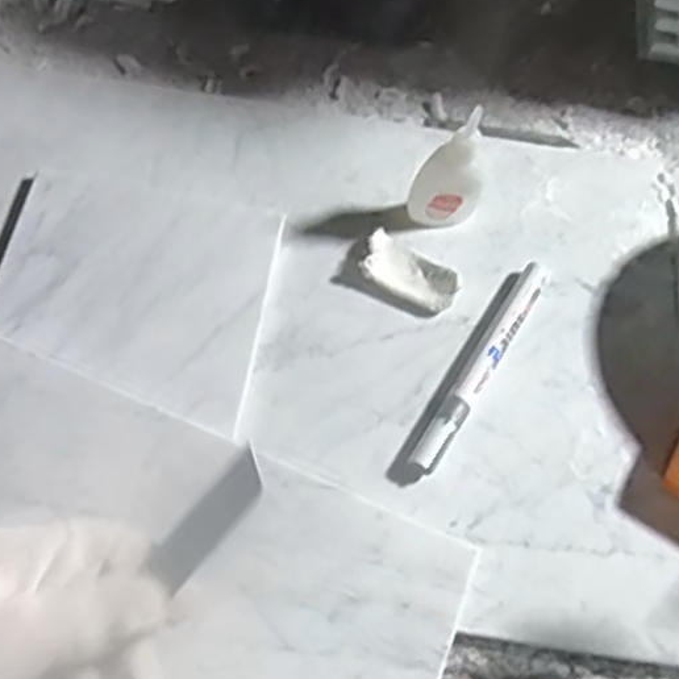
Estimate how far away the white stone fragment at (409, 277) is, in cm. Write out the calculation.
Opposite edges: (365, 251), (453, 303)
True size across the view: about 6.0 cm
Apparent size = sqrt((453 - 365)^2 + (303 - 251)^2) = 102 px
Focal length: about 850 px
Distance = focal length * true size / apparent size = 850 * 6.0 / 102 = 50.0 cm
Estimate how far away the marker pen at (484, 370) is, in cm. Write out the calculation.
Opposite edges: (542, 265), (413, 478)
True size across the view: about 13.9 cm
Apparent size = sqrt((542 - 413)^2 + (478 - 265)^2) = 249 px
Distance = focal length * true size / apparent size = 850 * 13.9 / 249 = 47.4 cm
